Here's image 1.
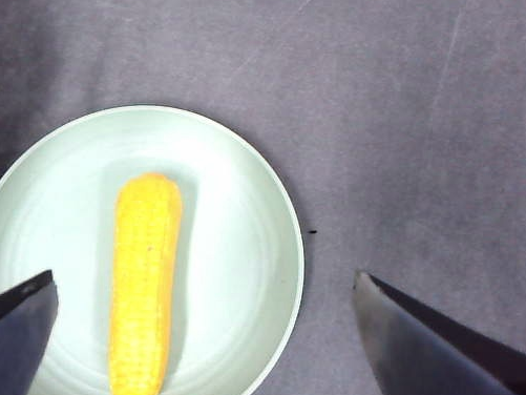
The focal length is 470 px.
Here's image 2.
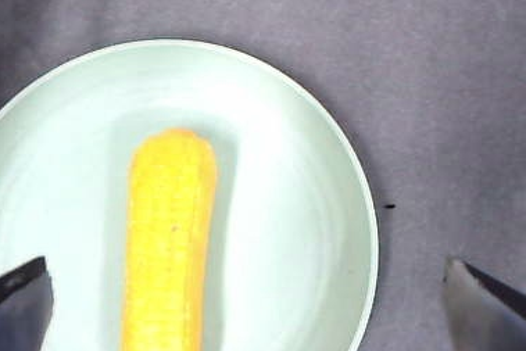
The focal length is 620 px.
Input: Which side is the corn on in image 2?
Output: left
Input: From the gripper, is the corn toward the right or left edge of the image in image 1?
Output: left
